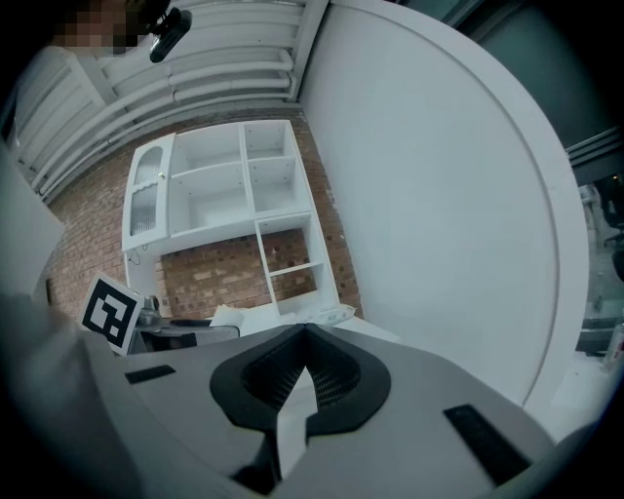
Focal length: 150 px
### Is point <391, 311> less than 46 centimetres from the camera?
no

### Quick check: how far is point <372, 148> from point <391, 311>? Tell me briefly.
distance from point <372, 148> to point <391, 311> is roughly 86.6 centimetres

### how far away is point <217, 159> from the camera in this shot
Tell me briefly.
The camera sees point <217, 159> at a depth of 81.2 centimetres.

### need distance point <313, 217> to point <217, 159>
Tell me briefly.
The direct distance between point <313, 217> and point <217, 159> works out to 80.4 centimetres.

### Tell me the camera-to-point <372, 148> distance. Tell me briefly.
The depth of point <372, 148> is 60.9 centimetres.

